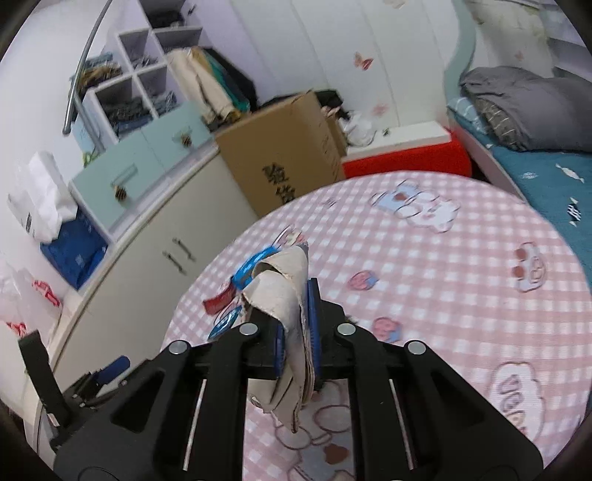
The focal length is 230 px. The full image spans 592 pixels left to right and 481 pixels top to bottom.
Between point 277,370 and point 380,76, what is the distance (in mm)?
1573

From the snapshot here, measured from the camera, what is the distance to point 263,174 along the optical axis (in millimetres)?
1036

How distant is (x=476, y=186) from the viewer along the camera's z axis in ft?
0.851

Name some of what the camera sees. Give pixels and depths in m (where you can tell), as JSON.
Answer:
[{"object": "crumpled beige paper bag", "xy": [286, 296], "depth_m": 0.099}, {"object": "bed", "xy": [536, 122]}, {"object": "blue wrapper", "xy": [251, 266]}]

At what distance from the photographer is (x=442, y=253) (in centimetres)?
21.7

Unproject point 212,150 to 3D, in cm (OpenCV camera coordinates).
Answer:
(-41.5, -37.9, 101.6)

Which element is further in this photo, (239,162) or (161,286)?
(239,162)

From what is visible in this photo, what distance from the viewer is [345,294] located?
23.7cm

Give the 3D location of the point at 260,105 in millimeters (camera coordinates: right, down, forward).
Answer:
(-251, -825, 1374)

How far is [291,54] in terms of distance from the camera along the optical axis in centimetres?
117.1

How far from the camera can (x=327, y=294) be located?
24.6 centimetres

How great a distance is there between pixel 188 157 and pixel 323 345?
3.636 feet

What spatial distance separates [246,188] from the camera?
111.7 cm

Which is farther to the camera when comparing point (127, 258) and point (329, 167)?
point (329, 167)

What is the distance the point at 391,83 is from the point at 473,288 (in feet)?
4.791

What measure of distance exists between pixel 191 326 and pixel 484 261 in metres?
0.386

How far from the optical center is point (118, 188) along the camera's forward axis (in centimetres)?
62.5

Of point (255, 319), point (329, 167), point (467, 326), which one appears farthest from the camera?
point (329, 167)
